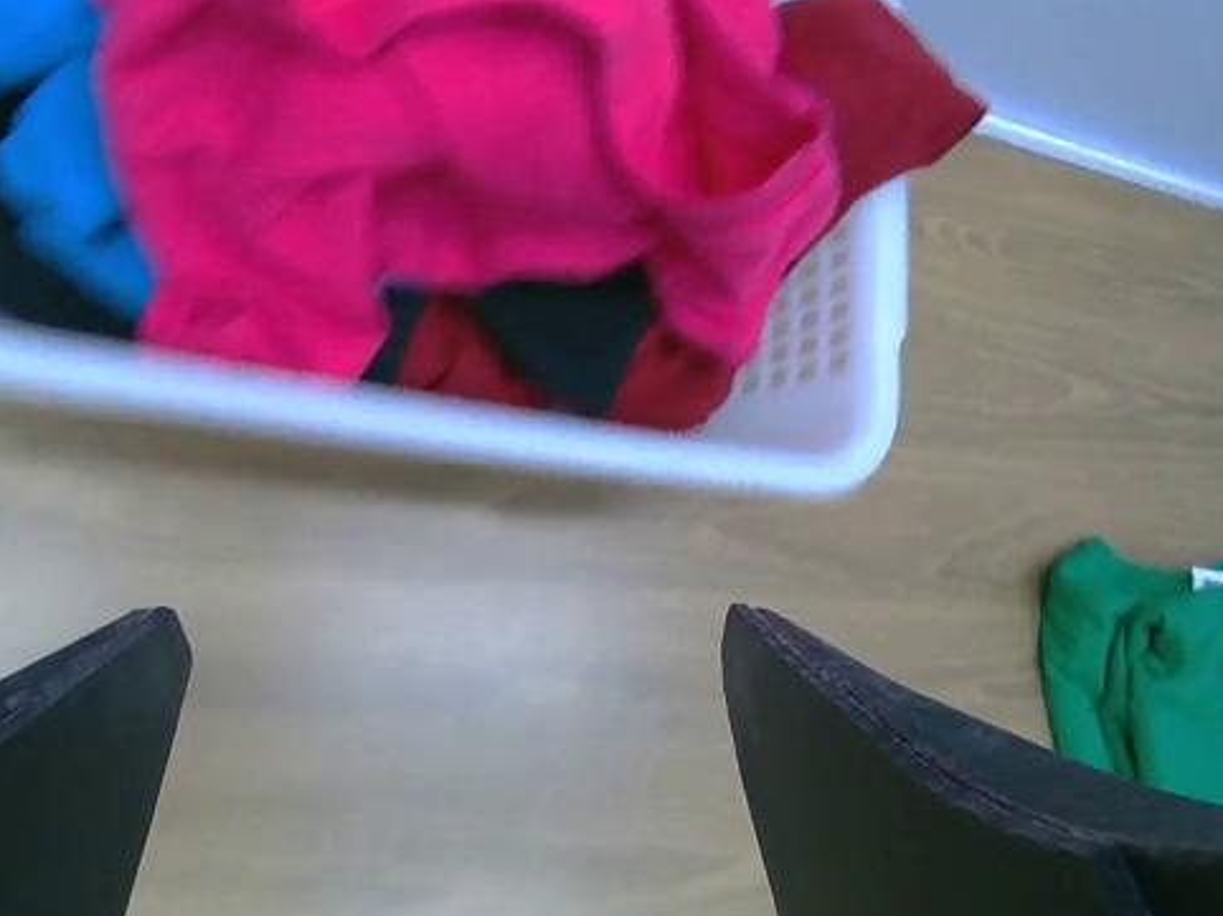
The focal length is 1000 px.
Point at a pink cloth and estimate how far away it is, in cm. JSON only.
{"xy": [447, 92], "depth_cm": 26.2}
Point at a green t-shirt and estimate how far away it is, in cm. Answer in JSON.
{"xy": [1170, 668], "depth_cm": 50.5}
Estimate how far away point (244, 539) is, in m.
0.371
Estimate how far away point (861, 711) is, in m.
0.100
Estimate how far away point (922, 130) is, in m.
0.355
